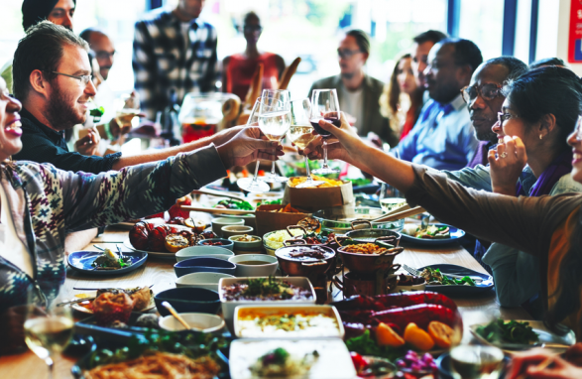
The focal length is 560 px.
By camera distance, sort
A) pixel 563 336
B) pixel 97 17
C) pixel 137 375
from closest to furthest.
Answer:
1. pixel 137 375
2. pixel 563 336
3. pixel 97 17

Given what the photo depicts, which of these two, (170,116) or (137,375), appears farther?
(170,116)

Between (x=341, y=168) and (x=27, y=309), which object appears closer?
(x=27, y=309)

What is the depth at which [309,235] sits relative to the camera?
1.95 m

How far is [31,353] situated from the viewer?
1250mm

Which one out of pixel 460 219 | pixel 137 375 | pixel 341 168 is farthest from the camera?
pixel 341 168

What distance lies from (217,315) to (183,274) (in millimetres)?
314

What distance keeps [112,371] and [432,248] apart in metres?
1.58

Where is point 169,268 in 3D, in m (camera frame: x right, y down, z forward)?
(-0.44, 0.28, 1.98)

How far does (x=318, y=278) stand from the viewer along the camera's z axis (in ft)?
5.01

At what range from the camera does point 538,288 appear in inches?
66.1

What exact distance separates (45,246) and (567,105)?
1730 millimetres

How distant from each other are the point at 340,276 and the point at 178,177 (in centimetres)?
65

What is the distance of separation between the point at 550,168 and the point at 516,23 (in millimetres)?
4090

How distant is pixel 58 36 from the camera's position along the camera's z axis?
7.64ft

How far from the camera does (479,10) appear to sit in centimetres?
605

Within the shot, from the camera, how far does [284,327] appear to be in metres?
1.21

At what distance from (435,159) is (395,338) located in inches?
116

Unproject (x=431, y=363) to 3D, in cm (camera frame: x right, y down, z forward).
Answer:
(30, 37, 116)

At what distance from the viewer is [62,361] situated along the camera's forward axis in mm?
1202

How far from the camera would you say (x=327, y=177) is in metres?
2.80

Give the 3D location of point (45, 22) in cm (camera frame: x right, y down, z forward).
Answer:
(-104, -71, 236)

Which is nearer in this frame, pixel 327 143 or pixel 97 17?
pixel 327 143
